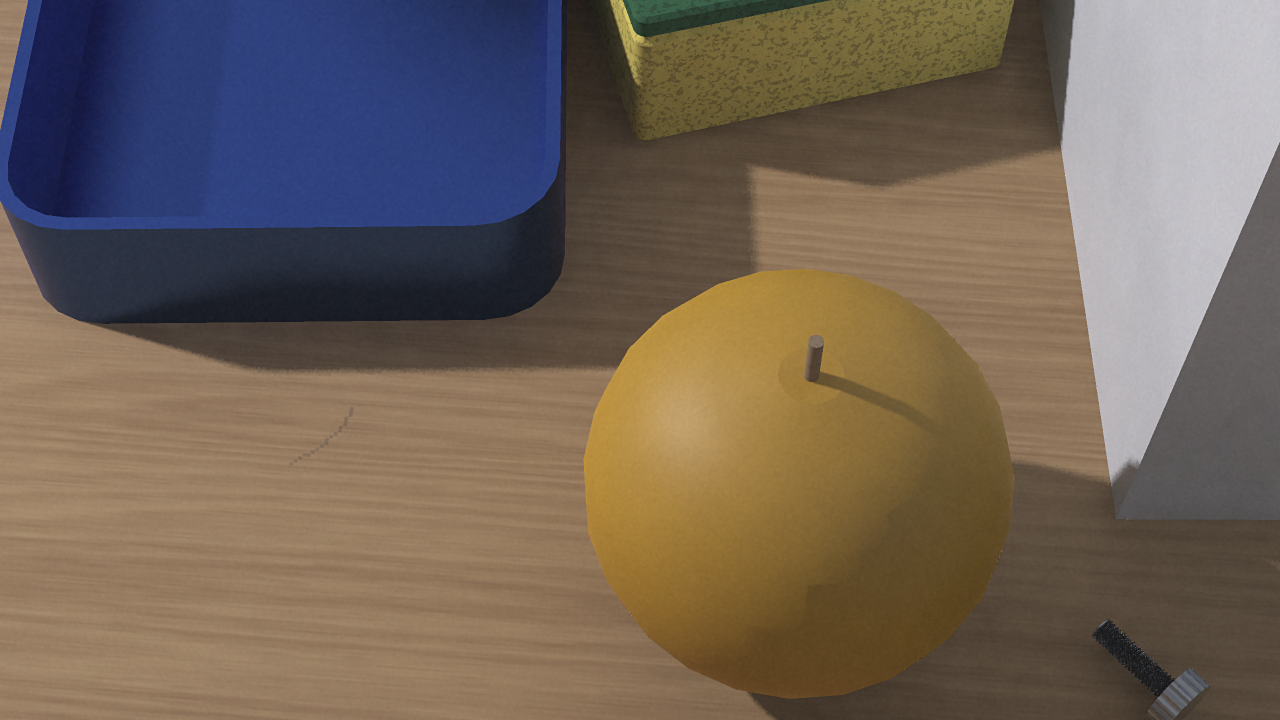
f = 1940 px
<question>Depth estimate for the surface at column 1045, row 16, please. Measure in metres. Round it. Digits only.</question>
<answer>0.45</answer>
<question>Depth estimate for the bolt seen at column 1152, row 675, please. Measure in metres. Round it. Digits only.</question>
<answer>0.36</answer>
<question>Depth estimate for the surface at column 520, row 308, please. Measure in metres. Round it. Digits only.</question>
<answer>0.41</answer>
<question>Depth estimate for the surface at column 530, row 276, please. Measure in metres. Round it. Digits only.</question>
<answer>0.40</answer>
